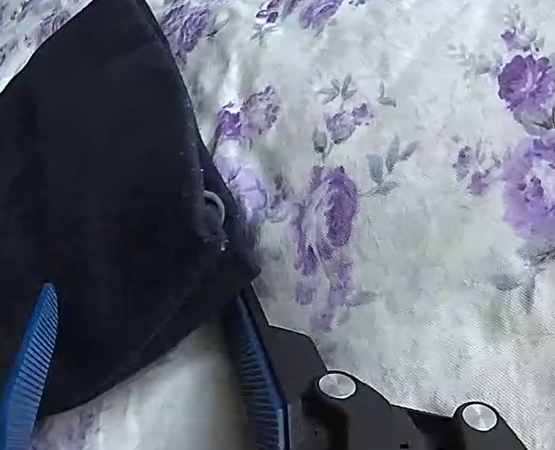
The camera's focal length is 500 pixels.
* **the bedspread located at [500, 38] depth estimate:** 0.118 m
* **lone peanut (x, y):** not found
* **the spot at [258, 64] camera depth:** 0.155 m
* **the spot at [211, 371] camera range:** 0.110 m
